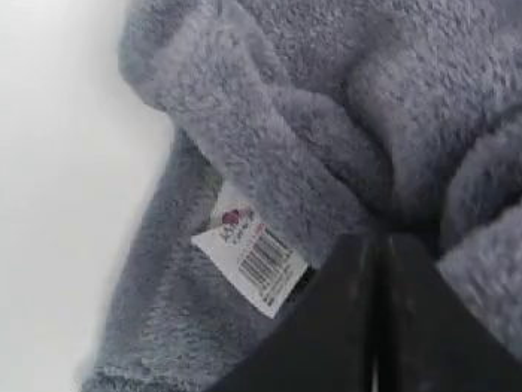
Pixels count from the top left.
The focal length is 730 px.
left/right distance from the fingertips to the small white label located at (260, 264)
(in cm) left 3.4cm
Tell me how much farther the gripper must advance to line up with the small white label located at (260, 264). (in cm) 10.2cm
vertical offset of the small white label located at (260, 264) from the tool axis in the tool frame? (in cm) down 5.0cm
